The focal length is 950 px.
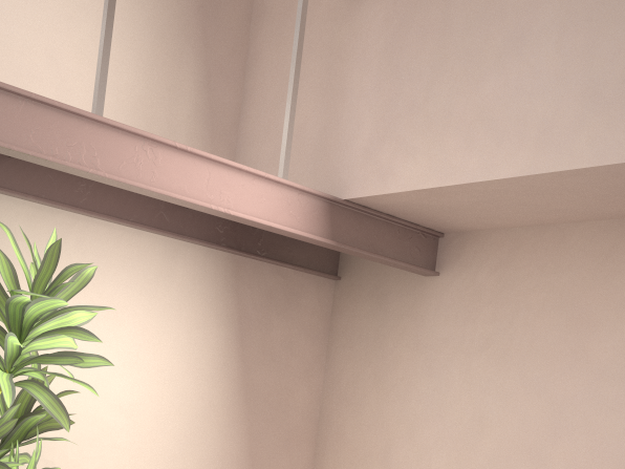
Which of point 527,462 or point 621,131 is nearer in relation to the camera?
point 621,131

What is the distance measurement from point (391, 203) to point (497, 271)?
2.02 ft

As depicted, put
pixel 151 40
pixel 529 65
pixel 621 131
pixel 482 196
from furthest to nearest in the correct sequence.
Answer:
1. pixel 151 40
2. pixel 482 196
3. pixel 529 65
4. pixel 621 131

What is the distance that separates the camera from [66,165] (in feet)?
11.1

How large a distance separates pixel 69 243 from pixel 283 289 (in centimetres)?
121

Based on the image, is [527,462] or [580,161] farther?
[527,462]

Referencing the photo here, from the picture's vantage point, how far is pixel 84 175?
11.4ft

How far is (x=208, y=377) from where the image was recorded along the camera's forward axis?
4.59m

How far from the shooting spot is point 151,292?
442cm

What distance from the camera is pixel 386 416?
470cm

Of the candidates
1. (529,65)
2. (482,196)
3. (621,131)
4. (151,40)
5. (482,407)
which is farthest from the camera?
(151,40)

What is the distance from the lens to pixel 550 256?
4212 millimetres

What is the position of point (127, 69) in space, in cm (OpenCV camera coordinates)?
(-84, -72, 455)

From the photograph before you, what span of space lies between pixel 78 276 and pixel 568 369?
2047mm

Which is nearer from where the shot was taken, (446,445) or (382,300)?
(446,445)

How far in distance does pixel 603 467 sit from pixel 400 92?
1764 mm

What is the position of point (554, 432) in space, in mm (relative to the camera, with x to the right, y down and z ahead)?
(1035, 838, 3971)

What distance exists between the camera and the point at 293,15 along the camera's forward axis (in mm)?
4808

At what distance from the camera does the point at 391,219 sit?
4458 millimetres

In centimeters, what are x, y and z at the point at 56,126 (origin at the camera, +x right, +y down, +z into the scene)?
(-87, -35, 340)

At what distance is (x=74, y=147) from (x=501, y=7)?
1.68 meters

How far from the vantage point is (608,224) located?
13.2 feet

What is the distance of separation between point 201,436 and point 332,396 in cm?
82
